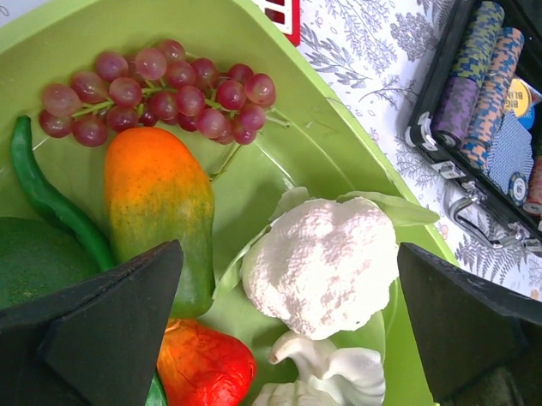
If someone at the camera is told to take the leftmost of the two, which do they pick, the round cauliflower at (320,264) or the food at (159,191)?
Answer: the food
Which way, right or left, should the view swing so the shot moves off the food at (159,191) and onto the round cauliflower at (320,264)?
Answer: right
